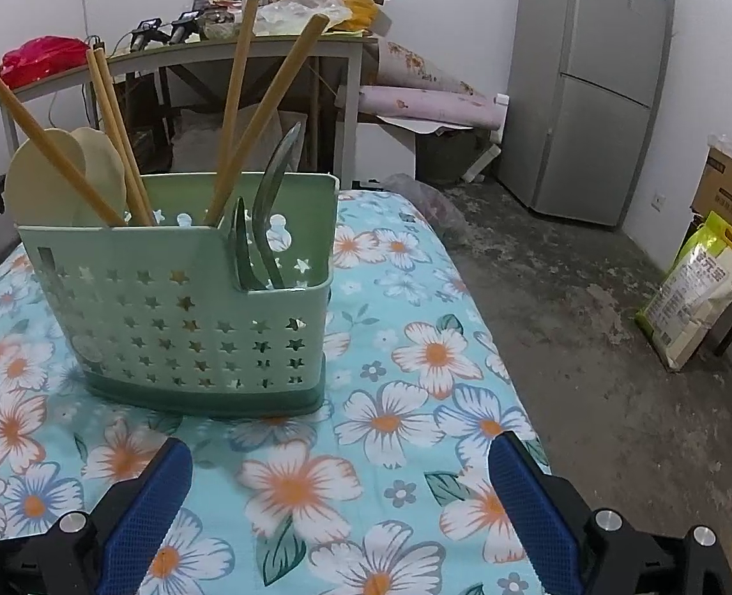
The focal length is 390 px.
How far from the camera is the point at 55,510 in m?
0.15

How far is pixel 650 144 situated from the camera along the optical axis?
1.60m

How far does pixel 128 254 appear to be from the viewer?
16.0 centimetres

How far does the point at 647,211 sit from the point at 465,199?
105.8 cm

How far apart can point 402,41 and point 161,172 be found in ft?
4.76

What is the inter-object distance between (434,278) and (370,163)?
4.942 ft

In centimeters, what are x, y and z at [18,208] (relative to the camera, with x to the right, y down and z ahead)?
(-18.1, -5.4, 14.4)

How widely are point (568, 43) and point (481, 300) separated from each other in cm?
129.6

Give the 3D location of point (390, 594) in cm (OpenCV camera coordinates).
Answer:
(1.5, 14.7, 15.6)

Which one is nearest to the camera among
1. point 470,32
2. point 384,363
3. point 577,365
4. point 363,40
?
point 384,363

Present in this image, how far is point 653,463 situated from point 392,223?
3.150 feet

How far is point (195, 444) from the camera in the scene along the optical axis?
0.699ft

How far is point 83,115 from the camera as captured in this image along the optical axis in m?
1.45

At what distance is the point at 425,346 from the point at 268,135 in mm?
1370

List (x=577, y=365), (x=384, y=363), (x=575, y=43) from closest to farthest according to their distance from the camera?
(x=384, y=363)
(x=577, y=365)
(x=575, y=43)

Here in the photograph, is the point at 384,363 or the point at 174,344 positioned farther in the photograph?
the point at 384,363

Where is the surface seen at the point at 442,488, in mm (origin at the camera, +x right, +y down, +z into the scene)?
(47, 111, 209)

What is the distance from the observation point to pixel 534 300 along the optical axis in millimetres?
1285

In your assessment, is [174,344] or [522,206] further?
[522,206]

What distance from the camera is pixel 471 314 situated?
0.35 metres

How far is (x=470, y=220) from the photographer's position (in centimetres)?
172.0

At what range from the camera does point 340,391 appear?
0.26 metres

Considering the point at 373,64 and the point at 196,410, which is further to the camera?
the point at 373,64
